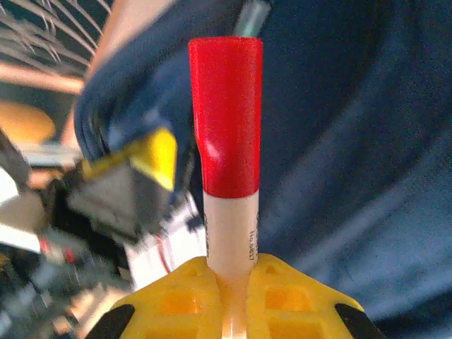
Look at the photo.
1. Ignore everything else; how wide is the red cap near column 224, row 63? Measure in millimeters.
16
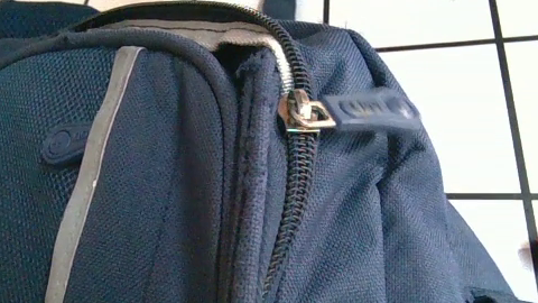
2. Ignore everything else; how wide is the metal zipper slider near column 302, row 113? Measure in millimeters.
10
